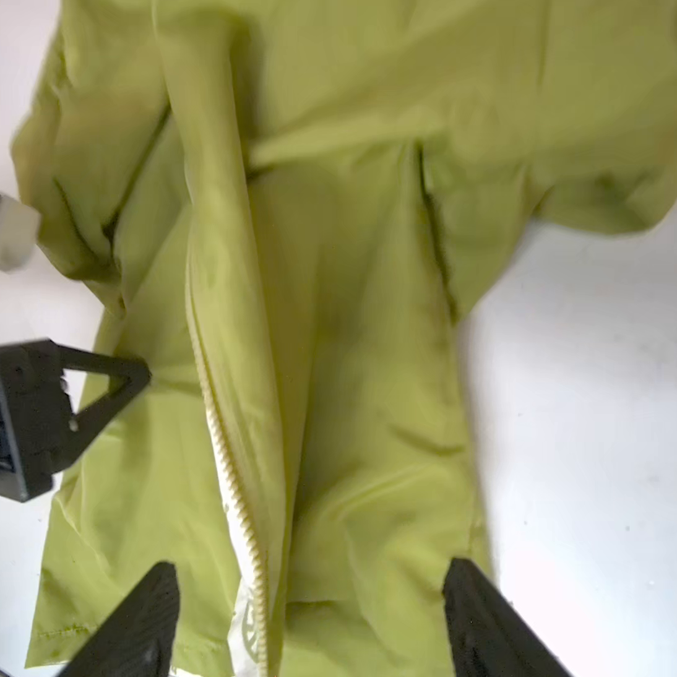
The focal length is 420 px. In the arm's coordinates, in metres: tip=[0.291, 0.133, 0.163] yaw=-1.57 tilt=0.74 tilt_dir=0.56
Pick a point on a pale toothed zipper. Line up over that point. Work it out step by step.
Pale toothed zipper: pixel (254, 572)
Where the gripper would land: (423, 487)
Offset right in the picture ≈ -0.049 m
Offset up in the picture ≈ -0.021 m
Picture right, in the arm's axes = (cos(yaw), sin(yaw)) = (cos(-1.57), sin(-1.57)) = (0.001, -1.000)
Picture up, in the arm's axes = (-sin(yaw), cos(yaw)) = (1.000, 0.001)
Move = offset right · picture right + offset up · picture up = -0.049 · (0.001, -1.000) + (-0.021) · (1.000, 0.001) = (-0.021, 0.049) m
Target = tip + move = (0.291, 0.133) + (-0.021, 0.049) = (0.270, 0.182) m
Distance to move = √((-0.021)² + 0.049²) = 0.053 m
Lined up to begin with (within 0.02 m)? 0.053 ≥ 0.02, so no
